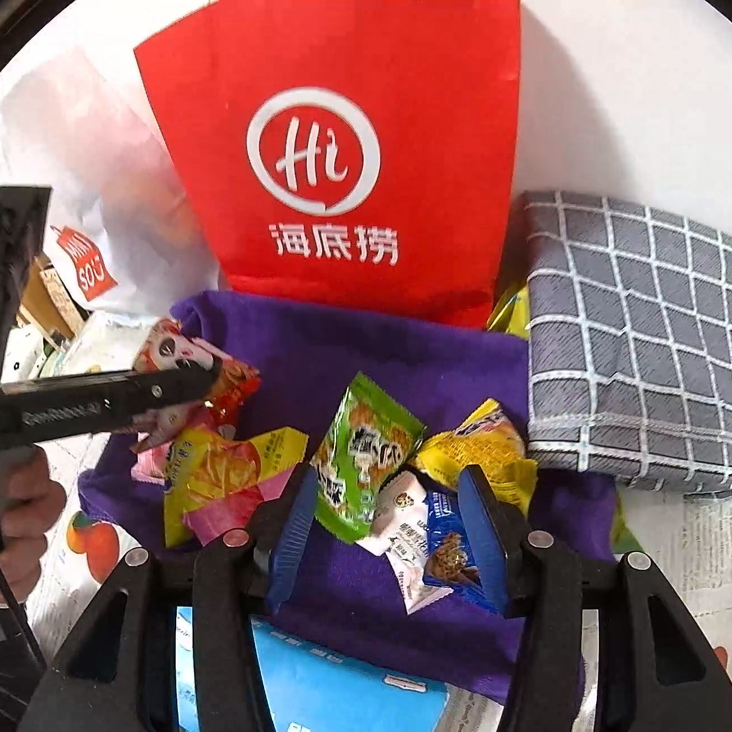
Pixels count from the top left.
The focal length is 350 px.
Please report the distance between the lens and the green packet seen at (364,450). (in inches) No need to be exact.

7 inches

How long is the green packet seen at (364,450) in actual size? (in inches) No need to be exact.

3 inches

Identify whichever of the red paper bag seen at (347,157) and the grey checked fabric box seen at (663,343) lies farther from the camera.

the grey checked fabric box

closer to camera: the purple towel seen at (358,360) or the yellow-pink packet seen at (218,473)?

the yellow-pink packet

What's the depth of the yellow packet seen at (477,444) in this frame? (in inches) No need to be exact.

7 inches

